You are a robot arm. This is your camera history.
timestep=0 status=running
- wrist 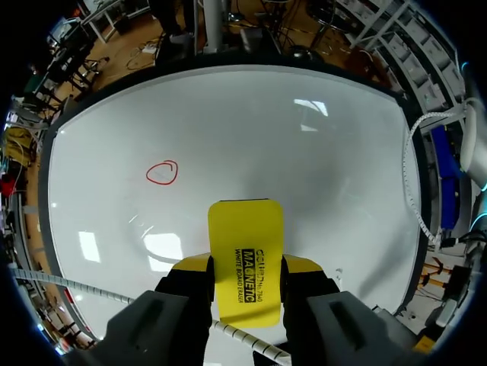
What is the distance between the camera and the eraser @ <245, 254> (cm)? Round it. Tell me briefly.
The camera is separated from the eraser @ <245, 254> by 9 centimetres.

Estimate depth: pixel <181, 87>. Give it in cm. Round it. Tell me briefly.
Pixel <181, 87> lies at roughly 18 centimetres from the camera.

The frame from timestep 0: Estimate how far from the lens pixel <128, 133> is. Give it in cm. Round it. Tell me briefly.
The camera's distance to pixel <128, 133> comes out to 17 centimetres.

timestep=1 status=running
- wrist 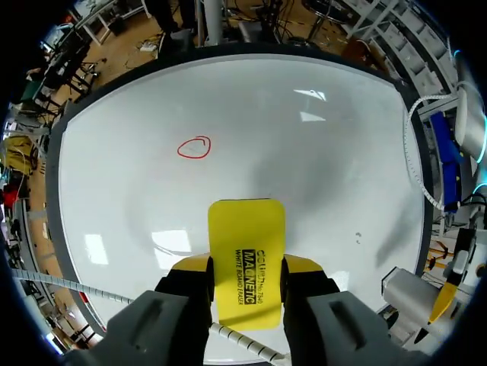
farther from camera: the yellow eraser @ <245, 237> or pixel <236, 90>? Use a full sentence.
Of the yellow eraser @ <245, 237> and pixel <236, 90>, the one with the larger depth is pixel <236, 90>.

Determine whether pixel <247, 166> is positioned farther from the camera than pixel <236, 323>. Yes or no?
Yes.

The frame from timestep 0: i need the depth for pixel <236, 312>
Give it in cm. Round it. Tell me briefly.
Looking through the camera, pixel <236, 312> is about 9 centimetres away.

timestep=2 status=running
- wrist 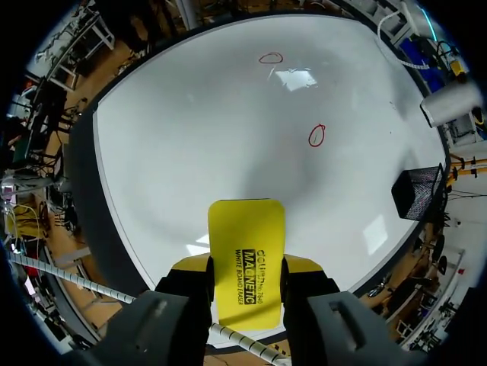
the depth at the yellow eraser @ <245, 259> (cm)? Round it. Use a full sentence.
The estimated depth of the yellow eraser @ <245, 259> from the camera is 9 centimetres.

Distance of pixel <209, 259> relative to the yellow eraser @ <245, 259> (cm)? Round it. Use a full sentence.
A string stretched from the yellow eraser @ <245, 259> to pixel <209, 259> would measure 2 centimetres.

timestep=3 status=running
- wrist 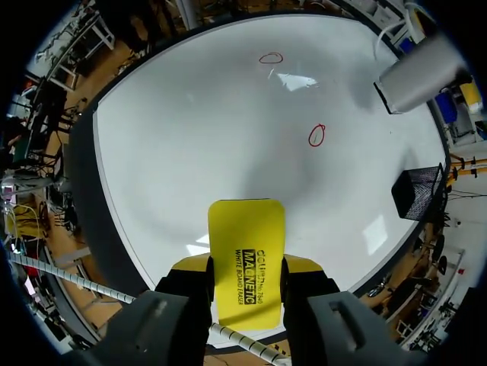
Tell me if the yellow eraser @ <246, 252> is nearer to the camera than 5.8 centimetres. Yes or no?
No.

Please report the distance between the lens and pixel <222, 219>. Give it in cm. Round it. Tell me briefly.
The camera sees pixel <222, 219> at a depth of 9 centimetres.

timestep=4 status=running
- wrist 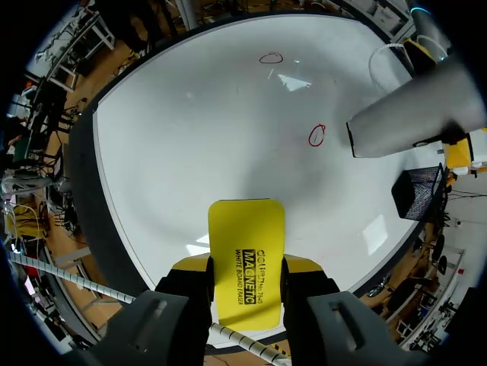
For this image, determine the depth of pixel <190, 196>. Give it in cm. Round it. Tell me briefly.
Pixel <190, 196> has a depth from the camera of 20 centimetres.

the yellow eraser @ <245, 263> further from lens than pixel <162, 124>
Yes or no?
No.

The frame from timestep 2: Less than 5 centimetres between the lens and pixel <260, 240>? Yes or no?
No.

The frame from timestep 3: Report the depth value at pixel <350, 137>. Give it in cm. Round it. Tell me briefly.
Along the camera's viewing axis, pixel <350, 137> is 20 centimetres out.

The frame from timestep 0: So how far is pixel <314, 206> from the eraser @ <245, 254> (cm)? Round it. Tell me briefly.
The distance from pixel <314, 206> to the eraser @ <245, 254> is 13 centimetres.

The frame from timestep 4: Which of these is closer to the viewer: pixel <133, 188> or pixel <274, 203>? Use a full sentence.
Checking pixel <133, 188> against pixel <274, 203>, the one with less depth is pixel <274, 203>.

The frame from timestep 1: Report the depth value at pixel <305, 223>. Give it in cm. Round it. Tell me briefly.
The z-distance from the camera to pixel <305, 223> is 20 centimetres.

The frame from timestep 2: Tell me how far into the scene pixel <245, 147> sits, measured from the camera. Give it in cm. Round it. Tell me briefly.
Pixel <245, 147> has a depth from the camera of 20 centimetres.

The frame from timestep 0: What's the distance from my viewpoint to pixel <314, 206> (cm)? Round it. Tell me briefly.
Looking through the camera, pixel <314, 206> is about 18 centimetres away.

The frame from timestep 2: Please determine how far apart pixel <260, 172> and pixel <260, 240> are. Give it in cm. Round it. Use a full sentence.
The real-world distance between pixel <260, 172> and pixel <260, 240> is approximately 12 centimetres.

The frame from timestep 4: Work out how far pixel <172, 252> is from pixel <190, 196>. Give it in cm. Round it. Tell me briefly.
From pixel <172, 252> to pixel <190, 196> it is 9 centimetres.

